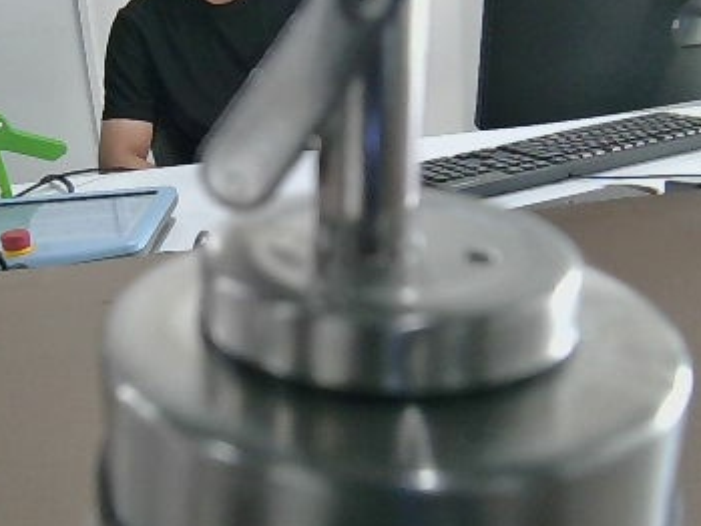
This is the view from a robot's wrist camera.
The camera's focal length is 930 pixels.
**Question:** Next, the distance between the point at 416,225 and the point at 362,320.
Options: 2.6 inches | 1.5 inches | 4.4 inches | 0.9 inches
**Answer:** 1.5 inches

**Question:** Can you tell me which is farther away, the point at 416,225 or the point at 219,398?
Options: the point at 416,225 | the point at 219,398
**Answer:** the point at 416,225

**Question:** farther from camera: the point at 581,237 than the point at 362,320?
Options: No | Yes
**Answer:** Yes

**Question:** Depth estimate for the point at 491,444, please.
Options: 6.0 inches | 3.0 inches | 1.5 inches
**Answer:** 6.0 inches

